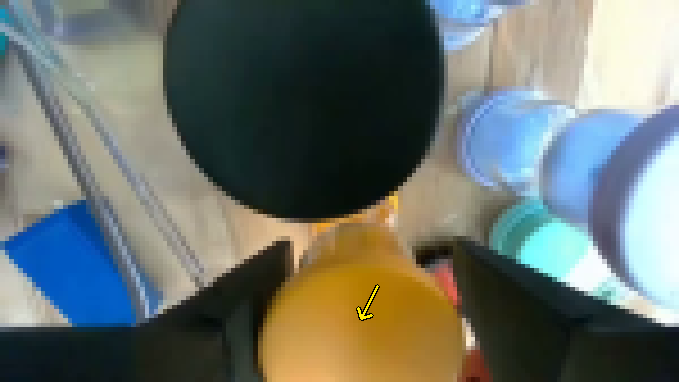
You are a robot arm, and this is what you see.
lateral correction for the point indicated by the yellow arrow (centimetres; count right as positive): -0.7
